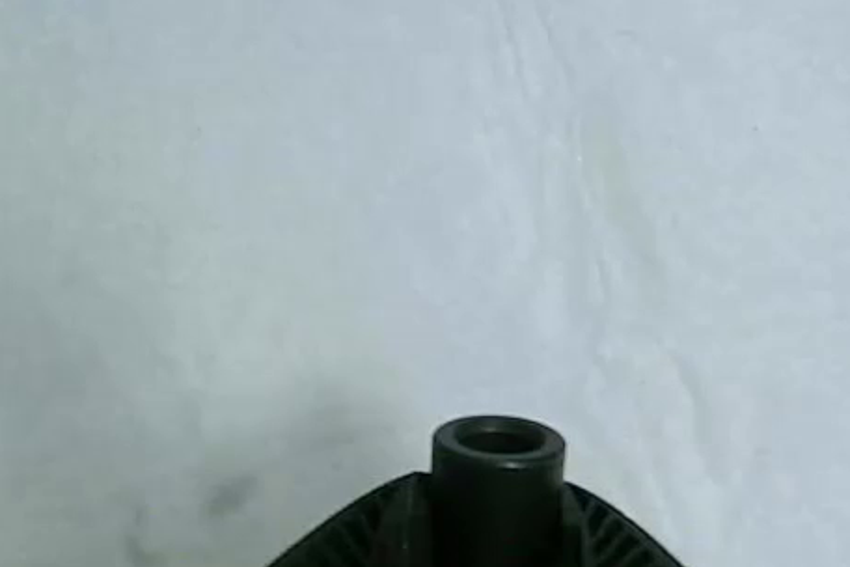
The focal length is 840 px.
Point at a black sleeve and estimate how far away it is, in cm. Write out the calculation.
Pixel: (498, 554)
Endpoints: (433, 552), (562, 555)
Apparent size = sqrt((562 - 433)**2 + (555 - 552)**2) = 129 px
Real size ~ 2.0 cm
Distance = focal length * real size / apparent size = 840 * 2.0 / 129 = 13.0 cm
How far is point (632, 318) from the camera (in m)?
0.182
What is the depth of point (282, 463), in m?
0.182
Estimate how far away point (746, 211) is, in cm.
18.3
